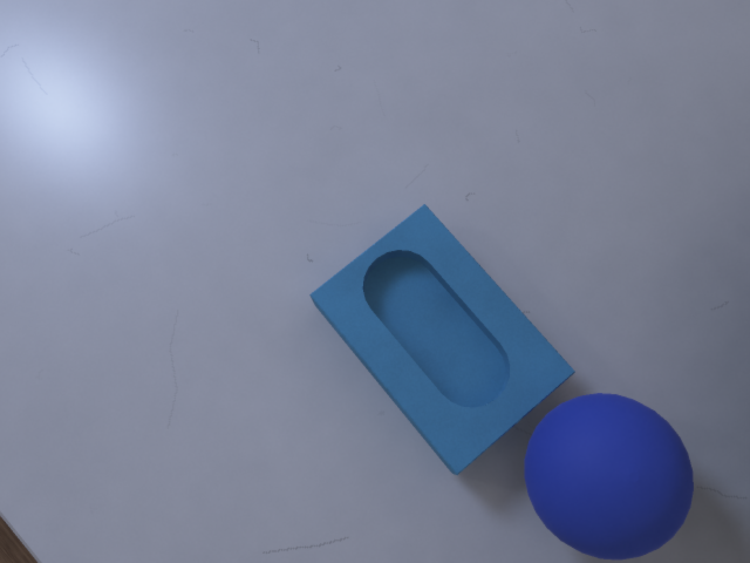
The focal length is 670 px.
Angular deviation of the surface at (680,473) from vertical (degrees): 51
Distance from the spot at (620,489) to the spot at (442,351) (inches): 3
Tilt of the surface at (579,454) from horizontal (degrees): 37
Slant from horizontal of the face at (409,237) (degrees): 0
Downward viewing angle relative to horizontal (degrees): 76
